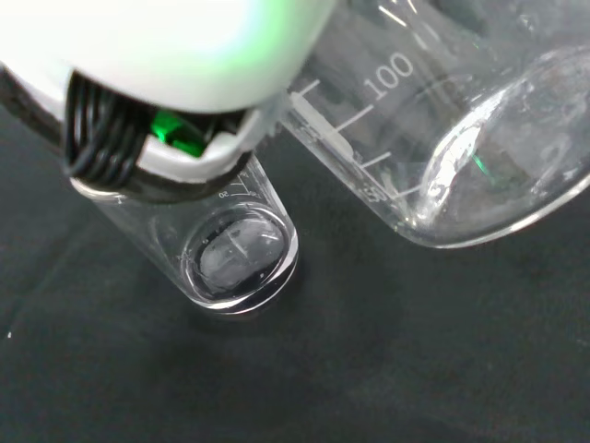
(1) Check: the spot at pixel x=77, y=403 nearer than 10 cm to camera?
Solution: No.
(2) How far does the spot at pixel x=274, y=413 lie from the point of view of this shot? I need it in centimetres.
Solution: 23.9 cm.
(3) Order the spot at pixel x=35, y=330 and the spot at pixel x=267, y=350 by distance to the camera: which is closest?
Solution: The spot at pixel x=267, y=350.
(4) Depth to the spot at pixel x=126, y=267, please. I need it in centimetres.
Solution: 31.3 cm.
